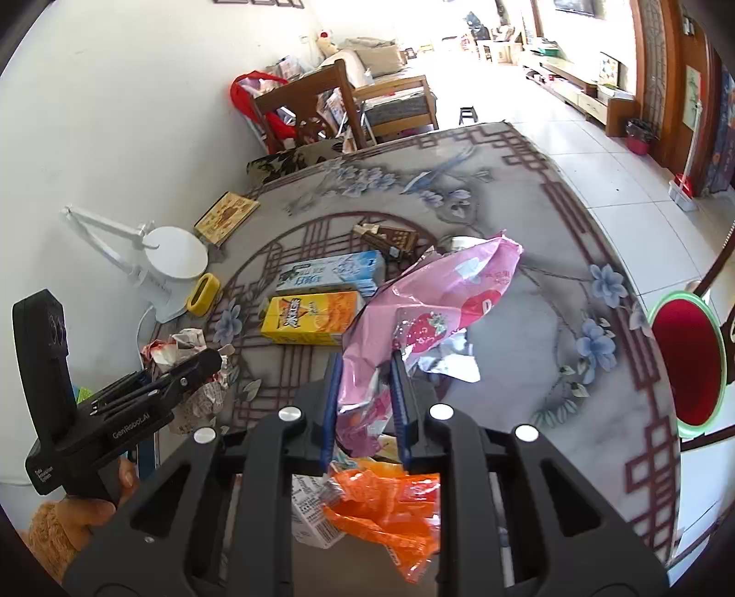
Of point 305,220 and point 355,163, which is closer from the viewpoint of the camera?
point 305,220

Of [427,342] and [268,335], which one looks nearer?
[427,342]

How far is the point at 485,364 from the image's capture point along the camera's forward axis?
0.887ft

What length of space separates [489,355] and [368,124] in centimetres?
197.0

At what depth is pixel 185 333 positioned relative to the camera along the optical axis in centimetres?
17.9

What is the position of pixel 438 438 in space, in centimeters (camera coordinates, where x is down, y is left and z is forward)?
(4.3, -2.1, 7.0)

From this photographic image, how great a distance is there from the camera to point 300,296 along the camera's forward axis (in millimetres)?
360

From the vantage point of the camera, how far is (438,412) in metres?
0.076

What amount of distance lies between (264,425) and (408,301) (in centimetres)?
8.9

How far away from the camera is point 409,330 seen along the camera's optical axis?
0.122 meters

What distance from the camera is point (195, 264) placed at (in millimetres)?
535

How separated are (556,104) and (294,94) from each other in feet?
8.766

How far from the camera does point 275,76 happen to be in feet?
3.307

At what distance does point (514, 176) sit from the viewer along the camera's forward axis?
414mm

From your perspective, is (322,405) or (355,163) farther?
(355,163)

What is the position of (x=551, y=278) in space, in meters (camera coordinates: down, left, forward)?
(-0.013, -0.229, 0.293)

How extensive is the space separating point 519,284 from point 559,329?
7.5 cm

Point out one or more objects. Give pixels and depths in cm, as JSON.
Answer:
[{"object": "pink snack wrapper", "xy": [437, 294], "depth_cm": 13.7}, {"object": "orange bag", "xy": [390, 505], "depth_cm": 15.7}]
